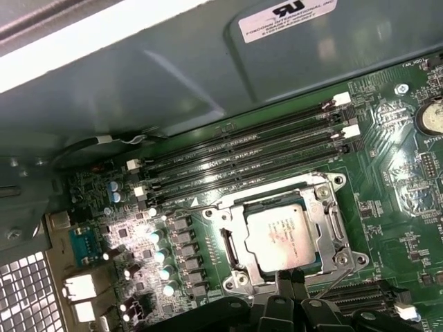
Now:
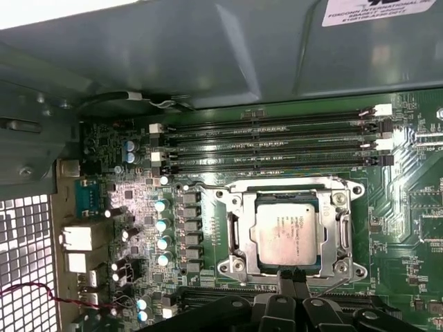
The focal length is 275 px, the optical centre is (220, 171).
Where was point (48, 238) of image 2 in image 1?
[51, 294]
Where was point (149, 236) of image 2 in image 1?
[151, 269]
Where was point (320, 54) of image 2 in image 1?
[259, 65]
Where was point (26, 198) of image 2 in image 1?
[21, 259]
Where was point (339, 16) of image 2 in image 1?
[257, 32]
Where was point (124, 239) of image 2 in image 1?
[128, 278]
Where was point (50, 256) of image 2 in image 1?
[56, 311]
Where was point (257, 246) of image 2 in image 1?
[256, 256]
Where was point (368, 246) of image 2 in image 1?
[363, 232]
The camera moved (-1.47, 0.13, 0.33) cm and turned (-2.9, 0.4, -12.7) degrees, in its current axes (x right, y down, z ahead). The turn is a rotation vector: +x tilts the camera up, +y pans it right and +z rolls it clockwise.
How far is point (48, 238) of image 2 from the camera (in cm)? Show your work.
In image 1: (51, 294)
Lens distortion: small
Without the rotation = (51, 294) rotated by (2.9, -0.4, 12.7) degrees = (30, 239)
Shift in x = 30 − 48 = -18 px
Pixels from centre = 30 − 220 = -190 px
Depth = (focal length × move right − pixels from centre × move ahead) ÷ shift = (275 × (-1.47) − (-190) × 0.33) ÷ (-18) = (-404.25 − (-62.7)) ÷ (-18) = -341.55 ÷ (-18) = 19.0 cm
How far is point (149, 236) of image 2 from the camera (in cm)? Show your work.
In image 1: (151, 269)
Lens distortion: small
Without the rotation = (151, 269) rotated by (2.9, -0.4, 12.7) degrees = (132, 236)
Shift in x = 132 − 149 = -17 px
Pixels from centre = 132 − 220 = -88 px
Depth = (focal length × move right − pixels from centre × move ahead) ÷ shift = (275 × (-1.47) − (-88) × 0.33) ÷ (-17) = (-404.25 − (-29.04)) ÷ (-17) = -375.21 ÷ (-17) = 22.1 cm
